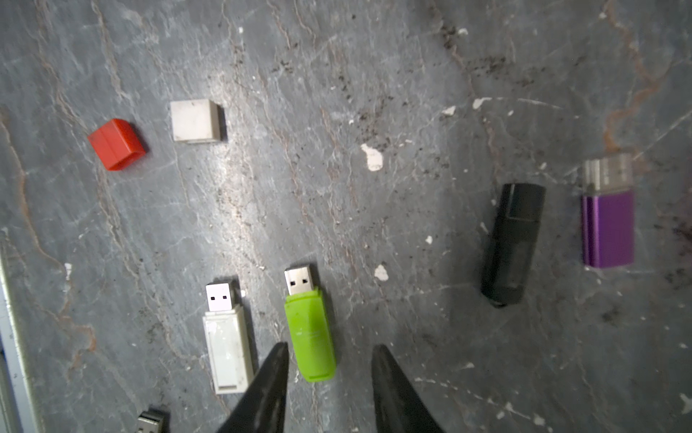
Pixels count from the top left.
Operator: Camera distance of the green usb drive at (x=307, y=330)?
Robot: 11.7 cm.
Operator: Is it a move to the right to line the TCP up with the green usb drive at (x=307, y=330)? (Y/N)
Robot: N.
